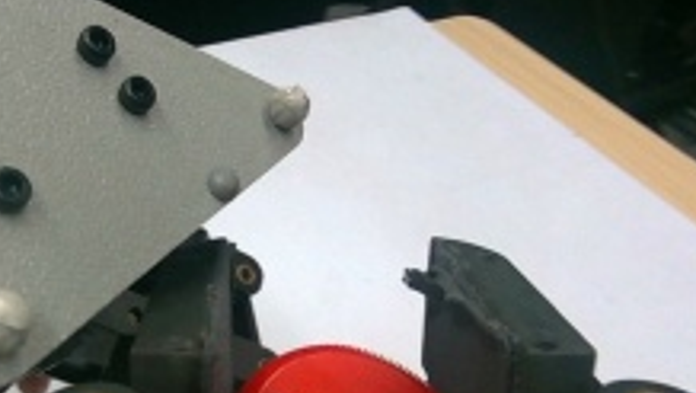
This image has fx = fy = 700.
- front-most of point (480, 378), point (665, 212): Point (480, 378)
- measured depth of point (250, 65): 505 millimeters
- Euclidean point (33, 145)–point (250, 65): 457 millimeters
